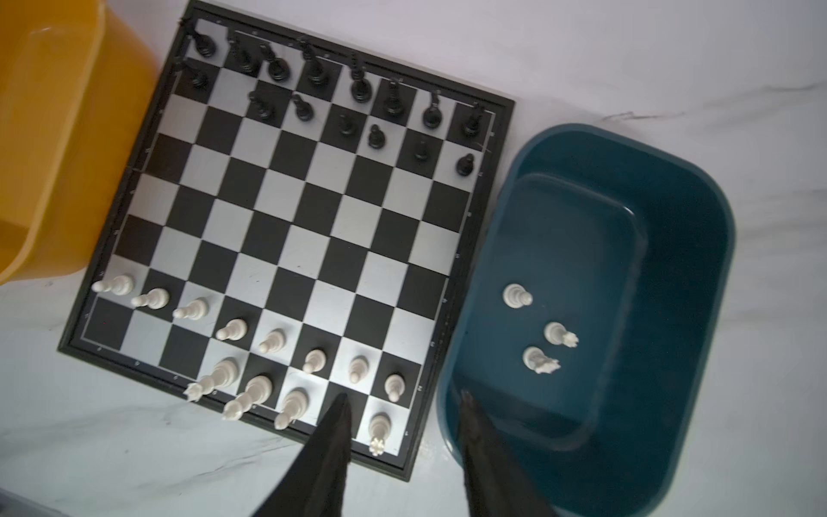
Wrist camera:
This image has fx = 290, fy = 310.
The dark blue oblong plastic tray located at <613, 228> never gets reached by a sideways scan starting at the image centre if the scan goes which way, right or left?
left
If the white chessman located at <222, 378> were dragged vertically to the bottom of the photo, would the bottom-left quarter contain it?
yes
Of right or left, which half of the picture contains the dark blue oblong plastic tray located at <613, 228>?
right
